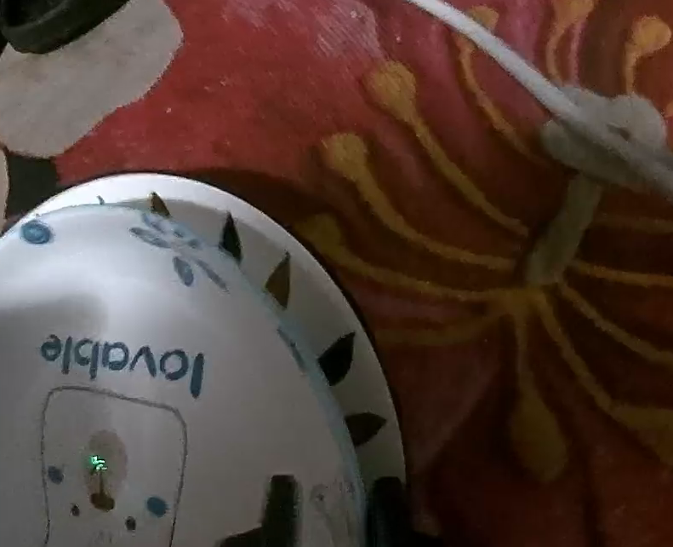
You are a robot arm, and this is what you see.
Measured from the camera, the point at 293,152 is 179 mm away.
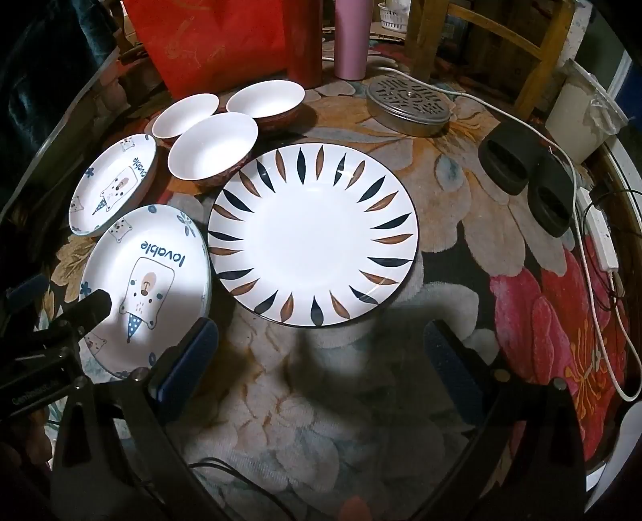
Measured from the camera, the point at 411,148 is 302 mm away.
